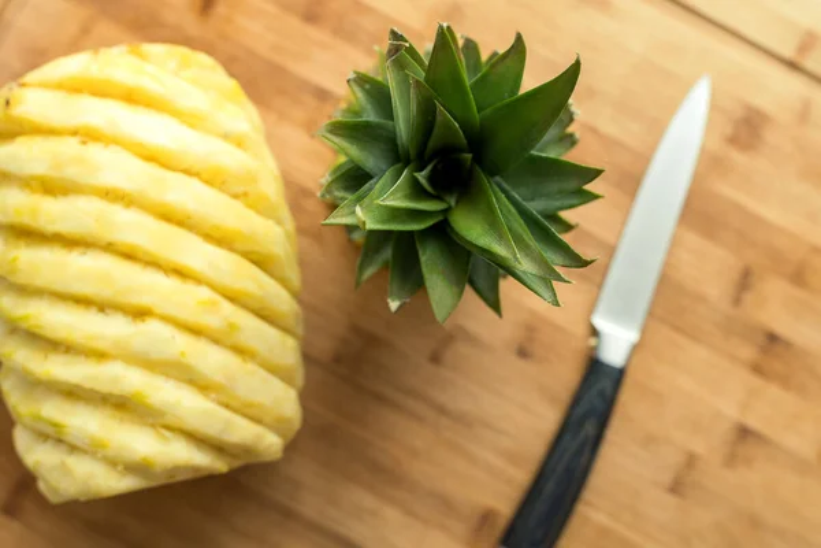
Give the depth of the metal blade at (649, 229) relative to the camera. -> 48.0 cm.
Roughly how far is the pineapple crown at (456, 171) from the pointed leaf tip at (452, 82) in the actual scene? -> 3.5 cm.
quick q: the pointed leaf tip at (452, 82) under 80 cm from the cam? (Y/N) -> Y.
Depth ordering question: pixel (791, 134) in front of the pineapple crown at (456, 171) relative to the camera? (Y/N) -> N.
